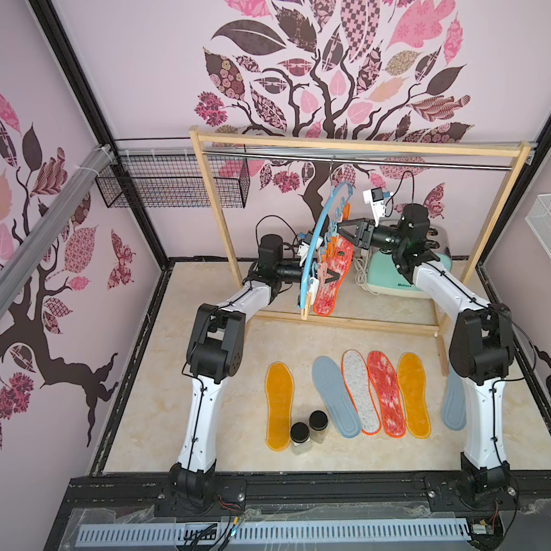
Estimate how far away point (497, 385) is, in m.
0.601
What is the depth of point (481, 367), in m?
0.591
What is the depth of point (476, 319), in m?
0.577
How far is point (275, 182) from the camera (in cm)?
105.2
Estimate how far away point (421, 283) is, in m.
0.732
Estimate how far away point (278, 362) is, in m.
0.970
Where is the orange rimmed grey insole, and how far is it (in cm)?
(354, 366), 95.6 cm
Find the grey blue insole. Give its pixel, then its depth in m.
(326, 371), 0.954 m
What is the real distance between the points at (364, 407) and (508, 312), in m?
0.452
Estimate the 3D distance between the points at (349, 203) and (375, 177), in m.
0.212
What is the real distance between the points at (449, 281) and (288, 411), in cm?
51.8
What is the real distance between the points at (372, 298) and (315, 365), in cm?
31.2
